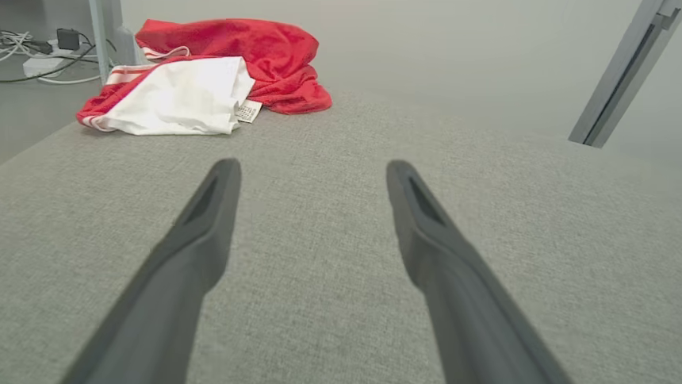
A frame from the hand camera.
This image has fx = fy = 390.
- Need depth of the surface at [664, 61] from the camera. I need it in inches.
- around 24.6 inches
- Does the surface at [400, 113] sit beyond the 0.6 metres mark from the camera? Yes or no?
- no
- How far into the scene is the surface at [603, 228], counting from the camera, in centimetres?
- around 30.9 centimetres
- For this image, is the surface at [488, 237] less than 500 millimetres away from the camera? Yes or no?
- yes
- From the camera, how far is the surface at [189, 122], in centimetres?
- around 33.2 centimetres
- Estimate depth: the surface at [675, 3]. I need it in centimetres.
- around 57.6 centimetres
